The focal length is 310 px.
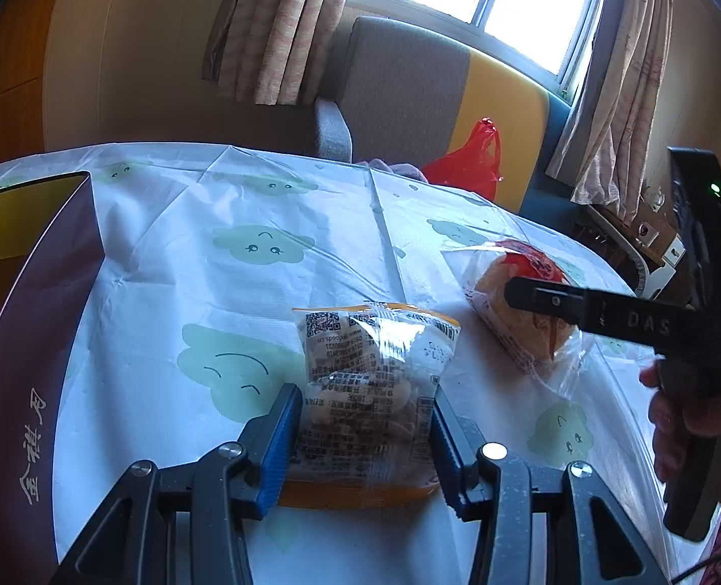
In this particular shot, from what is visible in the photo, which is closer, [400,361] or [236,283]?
[400,361]

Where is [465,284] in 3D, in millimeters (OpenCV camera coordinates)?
(73, -6, 207)

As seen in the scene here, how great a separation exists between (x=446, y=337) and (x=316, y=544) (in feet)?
0.308

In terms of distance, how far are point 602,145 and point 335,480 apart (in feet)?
5.072

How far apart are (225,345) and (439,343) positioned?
94 millimetres

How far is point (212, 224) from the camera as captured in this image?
19.4 centimetres

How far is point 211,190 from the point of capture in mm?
227

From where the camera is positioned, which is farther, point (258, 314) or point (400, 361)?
point (258, 314)

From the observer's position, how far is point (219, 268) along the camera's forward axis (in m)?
0.166

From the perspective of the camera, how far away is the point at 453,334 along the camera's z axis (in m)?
0.125

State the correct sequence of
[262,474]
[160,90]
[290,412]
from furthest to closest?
1. [160,90]
2. [290,412]
3. [262,474]

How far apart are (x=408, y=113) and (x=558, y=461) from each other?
967 millimetres

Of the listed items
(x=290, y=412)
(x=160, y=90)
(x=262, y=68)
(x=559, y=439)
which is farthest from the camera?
(x=160, y=90)

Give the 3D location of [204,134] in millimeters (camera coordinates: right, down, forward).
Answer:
(-626, -646, 1016)

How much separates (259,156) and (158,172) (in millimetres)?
116

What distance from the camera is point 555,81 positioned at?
1.014 m

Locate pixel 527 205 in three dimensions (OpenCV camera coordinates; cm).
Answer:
(65.6, -35.1, 105.6)

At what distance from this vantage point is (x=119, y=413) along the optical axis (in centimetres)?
8.9

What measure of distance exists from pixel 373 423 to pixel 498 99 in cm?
113.0

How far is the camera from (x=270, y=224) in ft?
0.697

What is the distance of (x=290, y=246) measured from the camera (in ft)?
0.652

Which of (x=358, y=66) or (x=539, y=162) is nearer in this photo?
(x=358, y=66)

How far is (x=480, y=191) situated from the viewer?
598 millimetres
